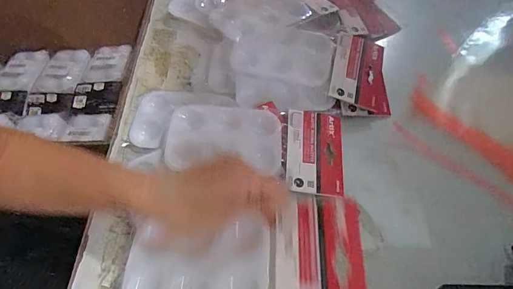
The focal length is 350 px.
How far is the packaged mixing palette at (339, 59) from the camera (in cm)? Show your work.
Edge pixels: (233, 51), (388, 101)
Actual size ≈ 20.9 cm
Apparent size = √((388 - 233)² + (101 - 51)²) = 163 px
Depth = focal length × actual size / apparent size = 350 × 20.9 / 163 = 44.9 cm
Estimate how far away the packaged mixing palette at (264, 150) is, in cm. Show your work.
Edge pixels: (166, 134), (341, 157)
Actual size ≈ 19.5 cm
Apparent size = √((341 - 166)² + (157 - 134)²) = 177 px
Depth = focal length × actual size / apparent size = 350 × 19.5 / 177 = 38.6 cm
